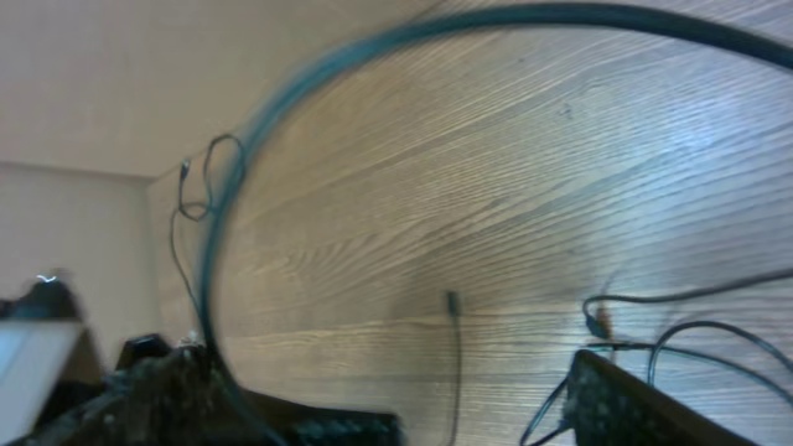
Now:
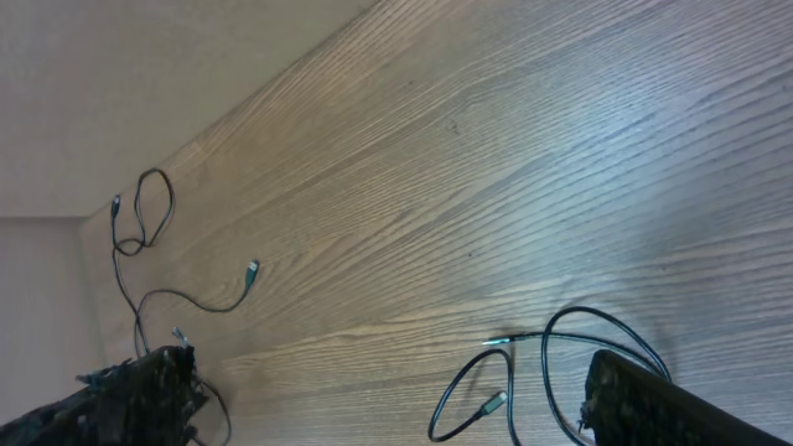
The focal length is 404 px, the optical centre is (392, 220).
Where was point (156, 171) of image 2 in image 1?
[229, 137]
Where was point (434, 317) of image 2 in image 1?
[520, 315]
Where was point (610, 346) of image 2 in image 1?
[737, 370]
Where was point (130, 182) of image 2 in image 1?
[200, 147]
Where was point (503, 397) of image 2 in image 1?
hidden
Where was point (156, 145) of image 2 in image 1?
[234, 110]
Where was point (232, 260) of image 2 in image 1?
[299, 234]
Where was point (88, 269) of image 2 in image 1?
[151, 229]
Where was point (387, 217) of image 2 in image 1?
[477, 203]
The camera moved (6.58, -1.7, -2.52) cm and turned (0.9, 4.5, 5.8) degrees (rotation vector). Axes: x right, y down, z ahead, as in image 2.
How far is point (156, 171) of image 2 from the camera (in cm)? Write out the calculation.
Match in image 1: (229, 137)
Lens distortion: small
Corrected for the turn = (229, 137) rotated by (-0.9, -4.5, -5.8) degrees = (184, 160)
Disparity in x = 184 - 156 = 28 px
Pixels from centre = 184 - 392 = -208 px
Depth = (focal length × move right - pixels from centre × move ahead) / disparity = (404 × 6.58 - (-208) × (-2.52)) / 28 = (2658.32 - 524.16) / 28 = 2134.16 / 28 = 76.2 cm
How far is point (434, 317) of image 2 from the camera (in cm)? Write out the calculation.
Match in image 1: (520, 315)
Lens distortion: small
Corrected for the turn = (520, 315) rotated by (-0.9, -4.5, -5.8) degrees = (495, 308)
Disparity in x = 495 - 434 = 61 px
Pixels from centre = 495 - 392 = 103 px
Depth = (focal length × move right - pixels from centre × move ahead) / disparity = (404 × 6.58 - 103 × (-2.52)) / 61 = (2658.32 - (-259.56)) / 61 = 2917.88 / 61 = 47.8 cm
